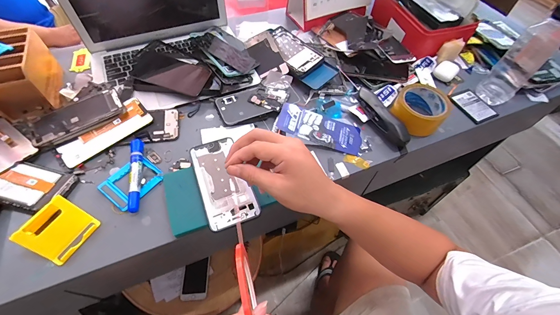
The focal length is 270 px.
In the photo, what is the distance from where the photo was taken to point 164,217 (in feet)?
1.346

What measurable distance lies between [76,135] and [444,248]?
0.629 meters

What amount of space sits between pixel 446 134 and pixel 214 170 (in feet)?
1.484

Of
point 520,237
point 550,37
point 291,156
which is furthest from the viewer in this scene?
point 520,237

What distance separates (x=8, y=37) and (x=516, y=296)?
2.765 ft

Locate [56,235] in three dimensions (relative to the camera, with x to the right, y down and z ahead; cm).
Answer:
(-30.8, 10.8, 37.1)

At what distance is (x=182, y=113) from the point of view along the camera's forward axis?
530 millimetres

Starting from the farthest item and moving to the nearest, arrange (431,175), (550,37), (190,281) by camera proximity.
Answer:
1. (431,175)
2. (190,281)
3. (550,37)

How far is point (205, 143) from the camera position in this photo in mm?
485

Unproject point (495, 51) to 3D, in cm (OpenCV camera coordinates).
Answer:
(50.7, -24.9, 63.2)

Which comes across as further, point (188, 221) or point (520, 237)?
point (520, 237)

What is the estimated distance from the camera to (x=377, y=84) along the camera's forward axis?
1.913 feet

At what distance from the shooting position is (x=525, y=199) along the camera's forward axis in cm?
125.1

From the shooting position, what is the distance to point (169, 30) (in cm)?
64.0

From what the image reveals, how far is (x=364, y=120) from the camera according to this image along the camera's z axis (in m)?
0.529

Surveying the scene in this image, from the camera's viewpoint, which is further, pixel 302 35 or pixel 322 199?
pixel 302 35

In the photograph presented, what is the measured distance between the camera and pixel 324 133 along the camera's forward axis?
50.5 centimetres

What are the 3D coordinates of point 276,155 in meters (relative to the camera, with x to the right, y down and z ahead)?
(-0.004, -0.002, 0.320)

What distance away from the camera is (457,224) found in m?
1.200

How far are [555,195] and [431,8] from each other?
1.301m

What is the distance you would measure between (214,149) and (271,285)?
758 mm

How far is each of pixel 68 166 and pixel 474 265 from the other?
0.632 m
